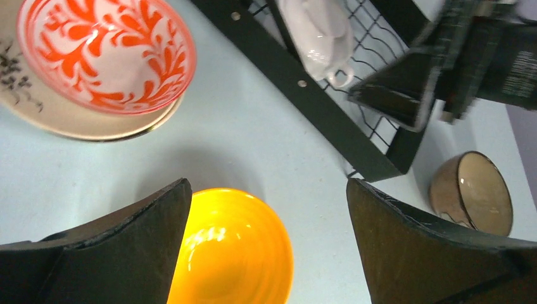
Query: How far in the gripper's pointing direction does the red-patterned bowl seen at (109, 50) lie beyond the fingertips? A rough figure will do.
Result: Approx. 6 in.
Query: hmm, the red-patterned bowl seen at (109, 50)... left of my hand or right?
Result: Confirmed: left.
